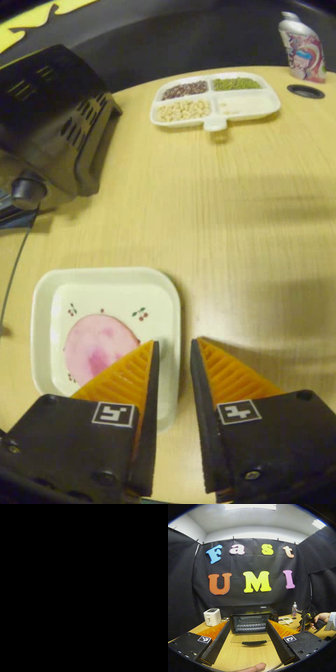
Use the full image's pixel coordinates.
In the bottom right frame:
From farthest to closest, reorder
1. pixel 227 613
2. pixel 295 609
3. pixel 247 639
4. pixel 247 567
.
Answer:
pixel 247 567, pixel 227 613, pixel 295 609, pixel 247 639

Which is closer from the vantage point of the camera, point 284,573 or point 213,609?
point 213,609

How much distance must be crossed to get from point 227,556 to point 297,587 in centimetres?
105.1

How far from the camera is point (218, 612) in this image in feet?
2.008

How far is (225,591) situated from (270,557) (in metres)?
0.786

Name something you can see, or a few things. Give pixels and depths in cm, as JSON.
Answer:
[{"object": "oven", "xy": [252, 618], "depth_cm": 61.1}, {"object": "toaster", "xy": [212, 617], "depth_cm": 50.5}]

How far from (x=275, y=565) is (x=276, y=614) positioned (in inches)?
28.59

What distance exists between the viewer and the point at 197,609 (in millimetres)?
729

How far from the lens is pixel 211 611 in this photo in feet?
1.852

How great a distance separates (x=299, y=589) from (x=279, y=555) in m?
0.606

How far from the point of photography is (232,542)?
921mm

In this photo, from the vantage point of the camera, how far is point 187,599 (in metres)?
0.600

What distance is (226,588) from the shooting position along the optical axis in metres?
0.825

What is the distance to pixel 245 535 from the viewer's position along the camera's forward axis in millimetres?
994

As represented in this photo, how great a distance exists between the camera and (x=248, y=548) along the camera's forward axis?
37.09 inches

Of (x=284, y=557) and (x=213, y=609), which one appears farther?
(x=284, y=557)

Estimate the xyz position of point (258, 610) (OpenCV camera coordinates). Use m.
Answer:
(0.049, 0.184, 0.528)

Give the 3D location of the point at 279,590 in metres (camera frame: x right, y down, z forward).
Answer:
(0.327, 0.035, 0.846)
